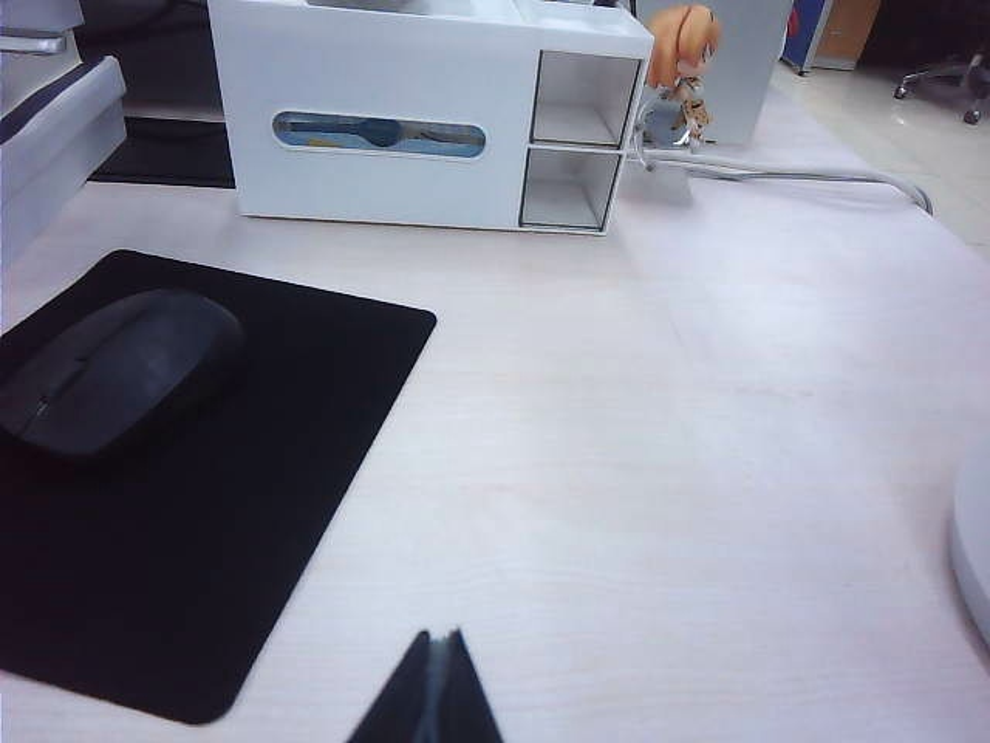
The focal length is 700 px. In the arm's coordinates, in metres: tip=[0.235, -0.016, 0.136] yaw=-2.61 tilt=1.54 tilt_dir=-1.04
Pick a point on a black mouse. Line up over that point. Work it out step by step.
Black mouse: pixel (139, 362)
Spot straight below the gripper: below the image
Offset right in the image ~ -0.130 m
Offset up in the image ~ 0.166 m
Image right, in the arm's axes = (cos(yaw), sin(yaw)) = (cos(-2.61), sin(-2.61)) = (-0.862, -0.507)
Image up, in the arm's axes = (-sin(yaw), cos(yaw)) = (0.507, -0.862)
Move = offset right * image right + offset up * image up = -0.130 * (-0.862, -0.507) + 0.166 * (0.507, -0.862) = (0.196, -0.077) m
New position = tip + move = (0.235, -0.016) + (0.196, -0.077) = (0.431, -0.093) m
Distance to move = sqrt(0.196**2 + (-0.077)**2) = 0.211 m
Lined up already (within 0.02 m)? 0.211 >= 0.02, so no
